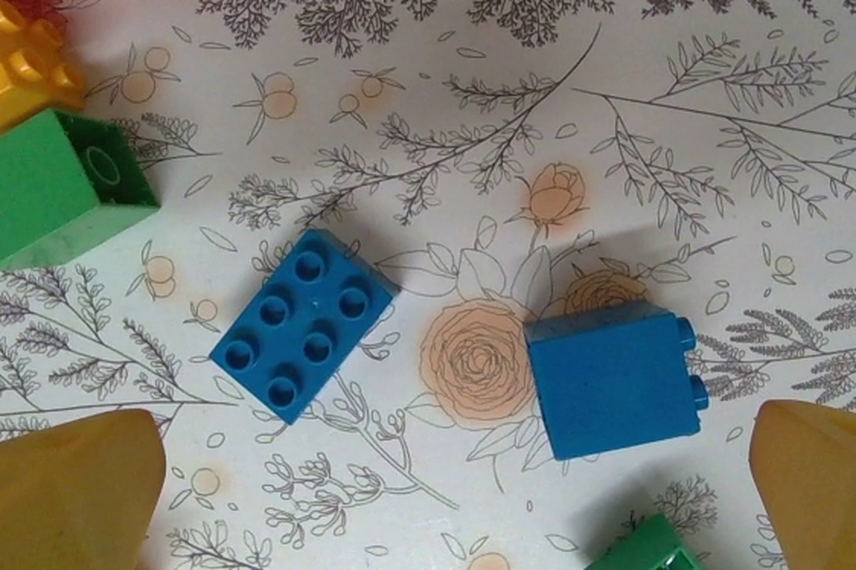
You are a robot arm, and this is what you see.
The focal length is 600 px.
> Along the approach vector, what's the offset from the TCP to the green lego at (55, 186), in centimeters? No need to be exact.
8 centimeters.
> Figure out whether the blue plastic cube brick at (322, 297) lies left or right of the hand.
Left.
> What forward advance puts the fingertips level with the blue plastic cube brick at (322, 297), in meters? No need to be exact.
0.07 meters.
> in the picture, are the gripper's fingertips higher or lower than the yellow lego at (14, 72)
Lower.
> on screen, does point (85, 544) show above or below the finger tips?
Below.
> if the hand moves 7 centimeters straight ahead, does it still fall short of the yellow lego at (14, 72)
Yes.
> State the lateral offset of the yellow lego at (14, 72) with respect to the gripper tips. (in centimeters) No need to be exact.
Left 12 centimeters.
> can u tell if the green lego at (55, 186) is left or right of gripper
Left.
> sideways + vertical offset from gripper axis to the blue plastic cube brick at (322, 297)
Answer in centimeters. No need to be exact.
Left 4 centimeters, down 2 centimeters.
